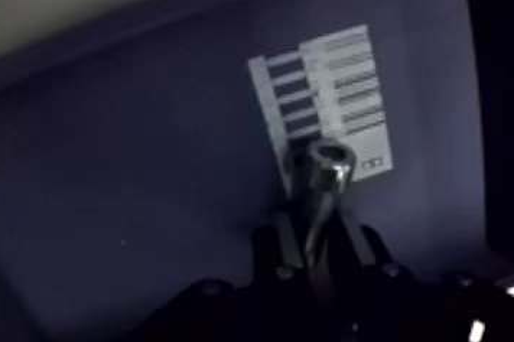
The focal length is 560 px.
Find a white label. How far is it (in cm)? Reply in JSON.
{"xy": [315, 82], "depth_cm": 15.7}
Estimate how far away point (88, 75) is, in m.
0.15
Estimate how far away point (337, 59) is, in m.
0.15
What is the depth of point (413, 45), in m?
0.15
